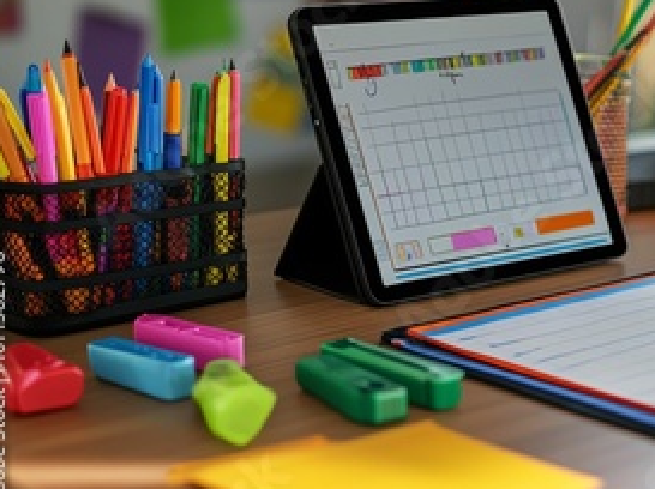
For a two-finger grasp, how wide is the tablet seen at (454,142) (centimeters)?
22.3 centimeters
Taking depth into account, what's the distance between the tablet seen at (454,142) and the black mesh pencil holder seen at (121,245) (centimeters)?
23.5 centimeters
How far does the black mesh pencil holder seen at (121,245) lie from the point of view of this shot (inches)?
59.9 inches
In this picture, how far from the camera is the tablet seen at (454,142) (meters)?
1.649 meters
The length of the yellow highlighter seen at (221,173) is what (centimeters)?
12.7 centimeters
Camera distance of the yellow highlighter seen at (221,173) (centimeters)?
156.9 centimeters
